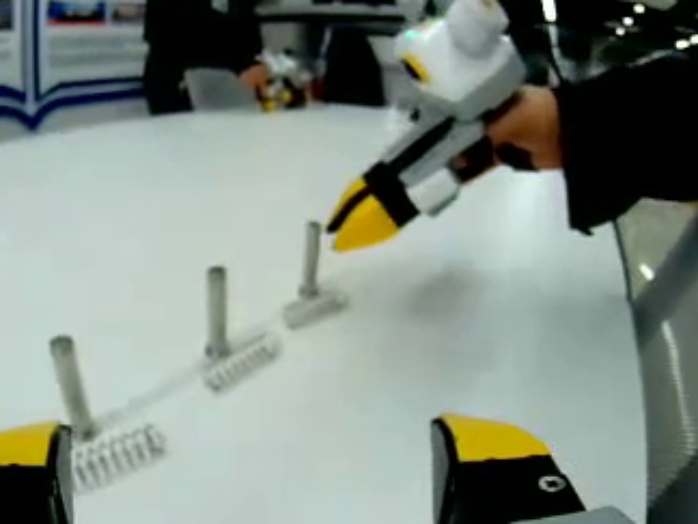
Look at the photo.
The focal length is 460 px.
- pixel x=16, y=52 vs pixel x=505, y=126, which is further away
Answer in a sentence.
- Between pixel x=16, y=52 and pixel x=505, y=126, the one lying at greater depth is pixel x=16, y=52.
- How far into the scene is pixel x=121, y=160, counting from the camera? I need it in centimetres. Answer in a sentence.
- The range from the camera to pixel x=121, y=160 is 69.6 cm.
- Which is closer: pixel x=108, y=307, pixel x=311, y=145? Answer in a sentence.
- Of pixel x=108, y=307 and pixel x=311, y=145, nearest the camera position is pixel x=108, y=307.
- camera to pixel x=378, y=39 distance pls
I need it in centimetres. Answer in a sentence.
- From the viewpoint of this photo, pixel x=378, y=39 is 223.4 cm away.
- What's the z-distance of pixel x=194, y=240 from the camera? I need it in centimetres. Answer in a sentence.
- The depth at pixel x=194, y=240 is 42.7 cm.
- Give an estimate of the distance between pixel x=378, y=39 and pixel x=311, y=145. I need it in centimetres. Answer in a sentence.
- The distance separating pixel x=378, y=39 and pixel x=311, y=145 is roughly 163.7 cm.
